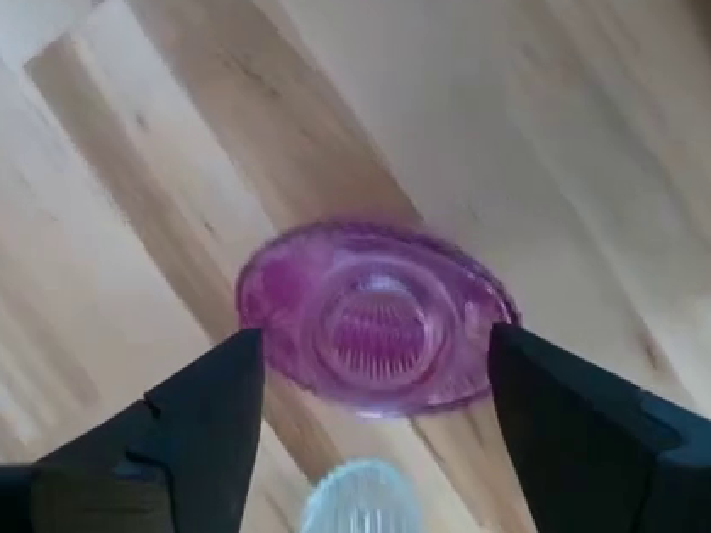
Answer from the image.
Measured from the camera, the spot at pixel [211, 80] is 18.7 cm away.
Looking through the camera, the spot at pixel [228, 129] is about 18.9 cm away.
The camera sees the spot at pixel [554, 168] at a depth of 18.8 cm.
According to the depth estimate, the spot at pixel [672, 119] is 18.5 cm from the camera.
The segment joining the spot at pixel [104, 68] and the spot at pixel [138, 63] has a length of 1.3 cm.
